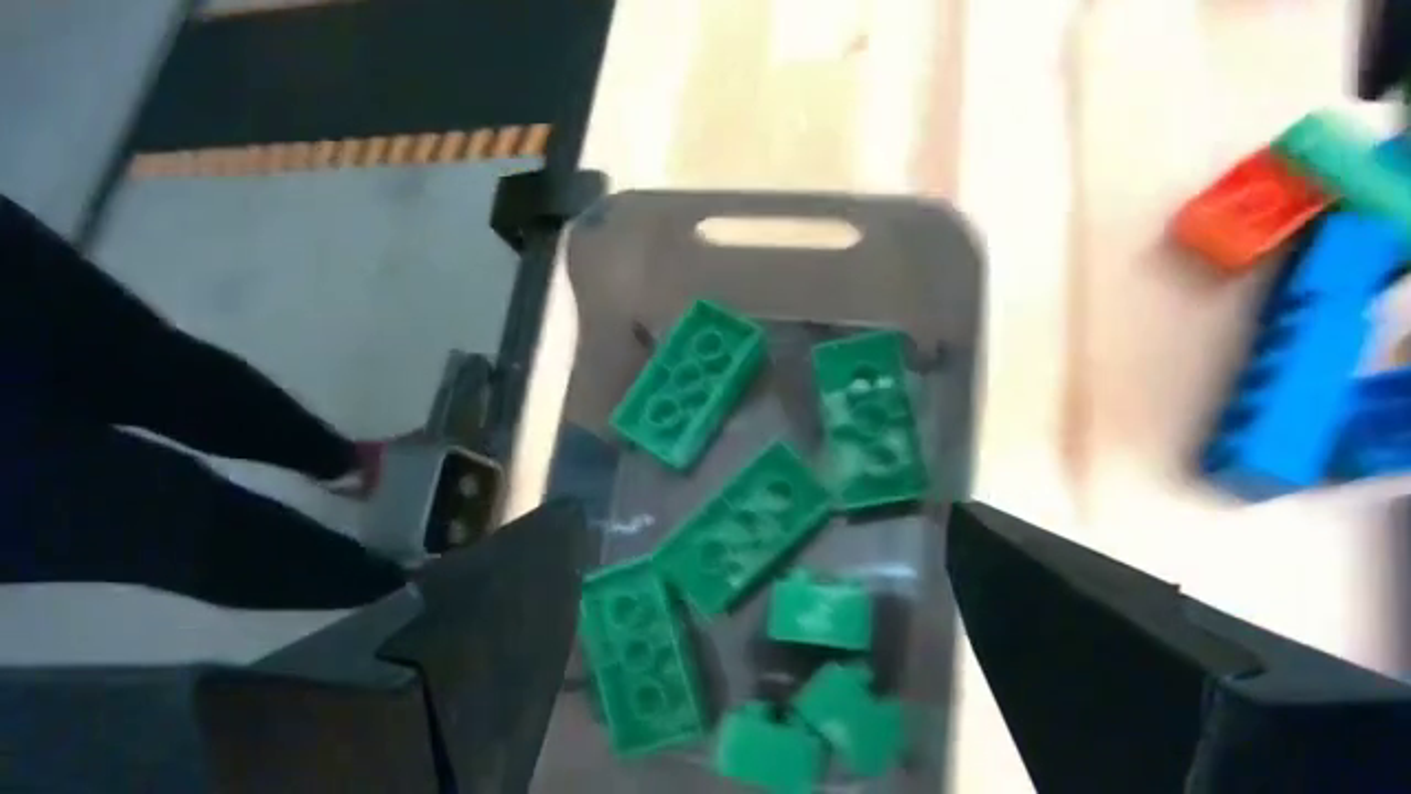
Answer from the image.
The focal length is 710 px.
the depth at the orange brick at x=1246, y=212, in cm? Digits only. 25.8
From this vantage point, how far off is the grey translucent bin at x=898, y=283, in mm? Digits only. 264
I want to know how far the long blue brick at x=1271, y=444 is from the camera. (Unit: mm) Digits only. 223
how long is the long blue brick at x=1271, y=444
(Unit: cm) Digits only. 10.2
